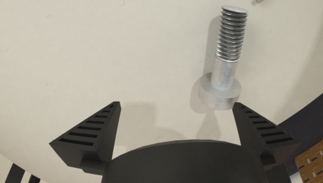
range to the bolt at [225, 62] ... 11cm
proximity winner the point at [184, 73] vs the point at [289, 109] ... the point at [184, 73]
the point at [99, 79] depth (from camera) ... 16cm
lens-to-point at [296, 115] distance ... 122cm
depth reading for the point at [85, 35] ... 13cm
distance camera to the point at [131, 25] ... 12cm
